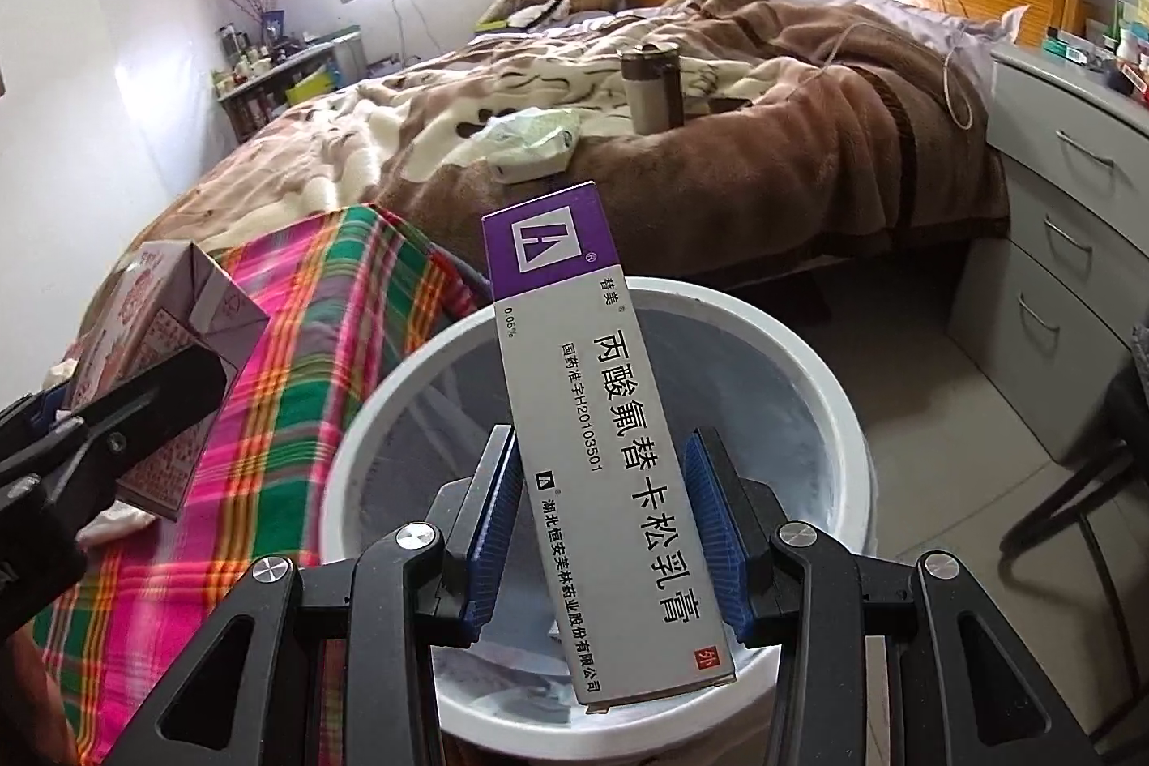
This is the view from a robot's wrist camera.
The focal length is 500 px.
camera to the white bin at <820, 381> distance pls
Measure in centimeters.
Maybe 20.3cm.
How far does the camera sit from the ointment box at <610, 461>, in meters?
0.106m.
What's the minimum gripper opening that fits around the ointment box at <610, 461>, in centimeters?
Around 3.3cm, I'd say.
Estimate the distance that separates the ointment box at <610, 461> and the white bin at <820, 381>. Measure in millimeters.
I get 135mm.
